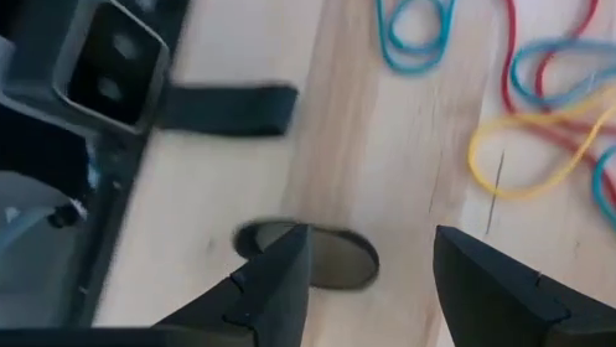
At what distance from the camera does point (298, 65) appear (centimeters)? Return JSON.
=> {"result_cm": 18}
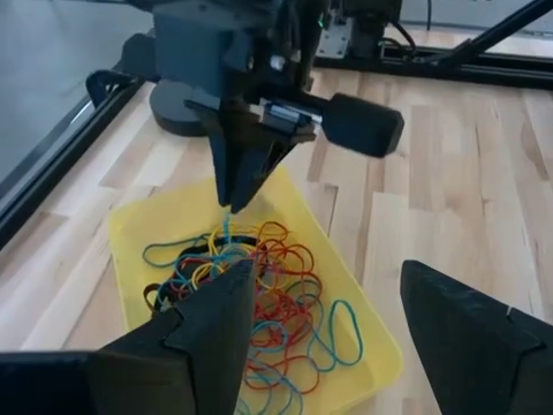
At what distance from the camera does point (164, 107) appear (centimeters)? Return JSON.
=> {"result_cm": 56}
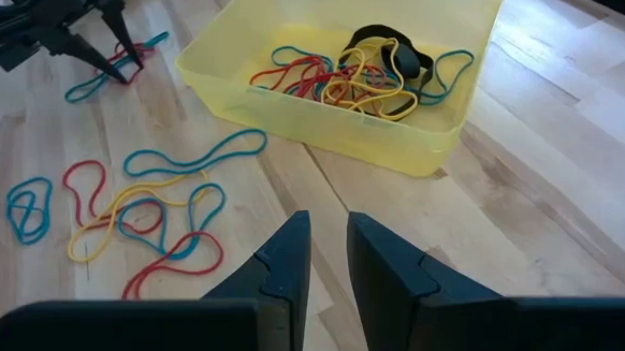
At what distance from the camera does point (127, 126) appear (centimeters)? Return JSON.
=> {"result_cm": 37}
